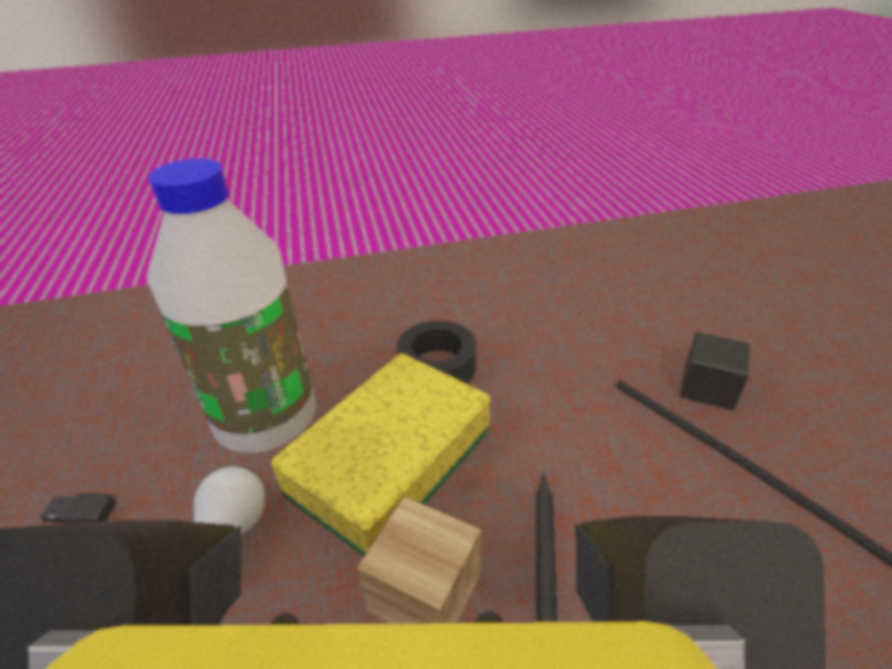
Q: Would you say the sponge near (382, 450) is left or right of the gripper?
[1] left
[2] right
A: [1] left
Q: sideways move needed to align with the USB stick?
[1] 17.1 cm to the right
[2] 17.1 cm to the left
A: [2] 17.1 cm to the left
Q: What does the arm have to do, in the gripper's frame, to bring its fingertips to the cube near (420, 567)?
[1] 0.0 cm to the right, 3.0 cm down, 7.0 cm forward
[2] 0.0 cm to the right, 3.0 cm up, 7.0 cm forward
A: [1] 0.0 cm to the right, 3.0 cm down, 7.0 cm forward
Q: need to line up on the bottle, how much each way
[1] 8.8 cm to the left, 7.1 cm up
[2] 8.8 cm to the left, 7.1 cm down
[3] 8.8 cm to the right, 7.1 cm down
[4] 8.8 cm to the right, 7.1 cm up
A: [1] 8.8 cm to the left, 7.1 cm up
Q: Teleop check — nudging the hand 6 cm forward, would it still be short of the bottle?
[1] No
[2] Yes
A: [2] Yes
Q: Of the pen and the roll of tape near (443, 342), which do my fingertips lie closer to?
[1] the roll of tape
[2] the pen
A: [2] the pen
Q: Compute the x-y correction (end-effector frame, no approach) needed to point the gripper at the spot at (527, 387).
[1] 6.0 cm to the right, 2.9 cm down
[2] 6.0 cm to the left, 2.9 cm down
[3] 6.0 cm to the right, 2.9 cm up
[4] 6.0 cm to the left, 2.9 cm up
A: [3] 6.0 cm to the right, 2.9 cm up
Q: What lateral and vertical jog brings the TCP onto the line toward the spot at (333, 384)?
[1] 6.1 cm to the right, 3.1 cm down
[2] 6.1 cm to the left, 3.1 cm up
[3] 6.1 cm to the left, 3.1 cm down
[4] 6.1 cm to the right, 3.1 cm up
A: [2] 6.1 cm to the left, 3.1 cm up
